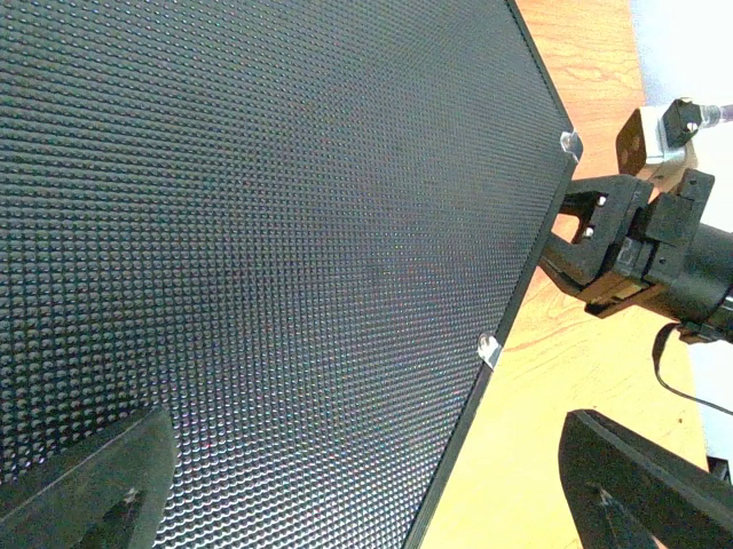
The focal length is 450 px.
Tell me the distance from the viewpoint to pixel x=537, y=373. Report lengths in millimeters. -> Its depth is about 307 mm.
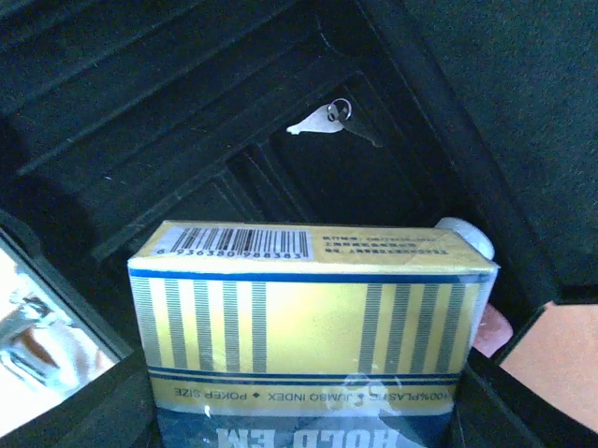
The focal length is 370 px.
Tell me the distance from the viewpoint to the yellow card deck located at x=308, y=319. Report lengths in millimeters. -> Its depth is about 72 mm.
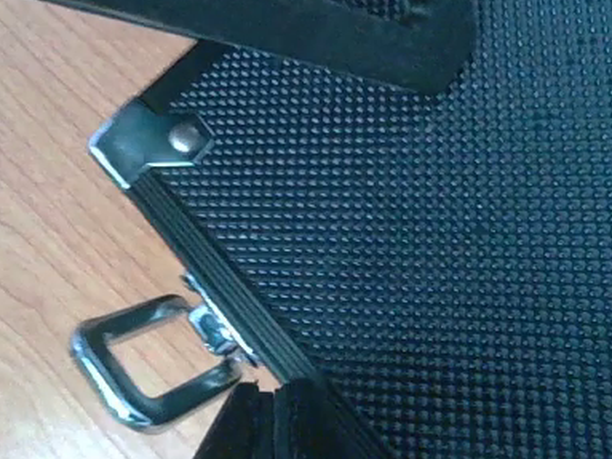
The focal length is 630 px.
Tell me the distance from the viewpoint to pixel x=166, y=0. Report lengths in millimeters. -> Its depth is about 74 mm.
